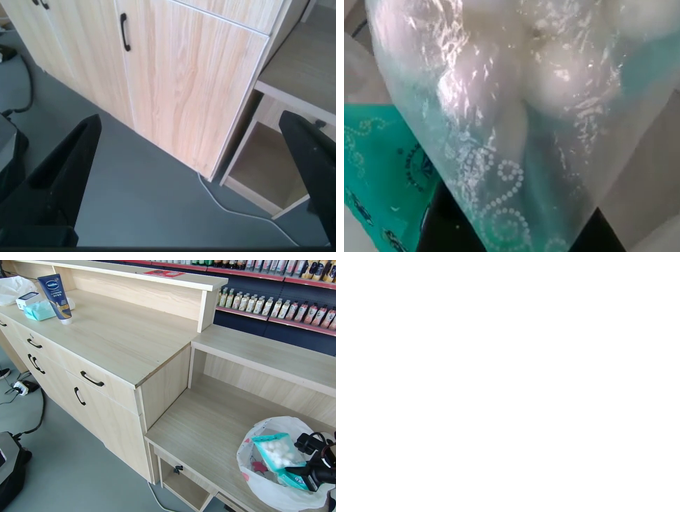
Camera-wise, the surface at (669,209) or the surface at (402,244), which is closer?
The surface at (402,244).
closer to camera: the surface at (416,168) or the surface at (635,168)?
The surface at (416,168).
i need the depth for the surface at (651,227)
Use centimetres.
About 19.4cm.
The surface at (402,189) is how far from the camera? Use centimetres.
About 8.7cm.
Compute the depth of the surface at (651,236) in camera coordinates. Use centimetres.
About 18.9cm.
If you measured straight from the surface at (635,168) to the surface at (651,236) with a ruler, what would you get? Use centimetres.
About 3.8cm.
